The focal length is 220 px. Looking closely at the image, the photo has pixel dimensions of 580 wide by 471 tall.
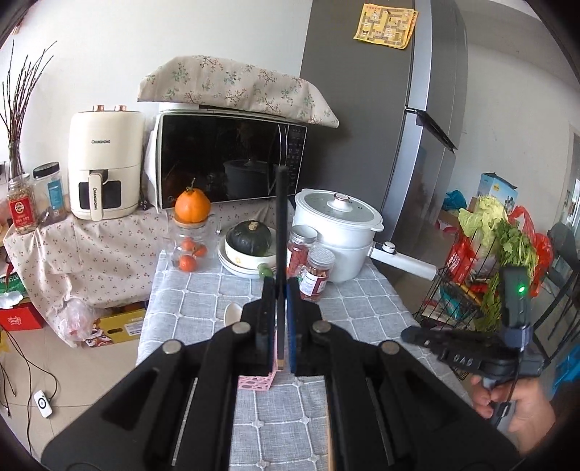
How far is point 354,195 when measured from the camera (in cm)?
77.2

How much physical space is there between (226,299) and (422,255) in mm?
1415

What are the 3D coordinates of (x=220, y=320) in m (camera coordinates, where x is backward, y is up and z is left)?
(-0.394, -0.179, 0.114)

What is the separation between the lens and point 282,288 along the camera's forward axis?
0.389ft

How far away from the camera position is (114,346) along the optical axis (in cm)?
50.8

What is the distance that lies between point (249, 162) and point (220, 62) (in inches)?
11.58

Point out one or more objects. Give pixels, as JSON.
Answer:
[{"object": "black chopstick", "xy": [280, 225]}]

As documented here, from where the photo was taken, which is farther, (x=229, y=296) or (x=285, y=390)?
(x=229, y=296)

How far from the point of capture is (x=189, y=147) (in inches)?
19.00

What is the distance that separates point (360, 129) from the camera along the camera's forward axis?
69.7 cm

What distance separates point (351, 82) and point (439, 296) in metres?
0.80

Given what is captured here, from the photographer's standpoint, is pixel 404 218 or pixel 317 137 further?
pixel 317 137

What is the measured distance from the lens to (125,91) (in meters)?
0.52

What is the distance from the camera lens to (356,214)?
0.53m

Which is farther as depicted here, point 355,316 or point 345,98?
point 345,98

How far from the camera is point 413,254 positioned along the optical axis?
3.468ft

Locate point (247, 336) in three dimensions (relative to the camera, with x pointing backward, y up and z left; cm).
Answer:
(-7.4, -3.9, 1.2)

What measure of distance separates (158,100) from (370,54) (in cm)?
71.3
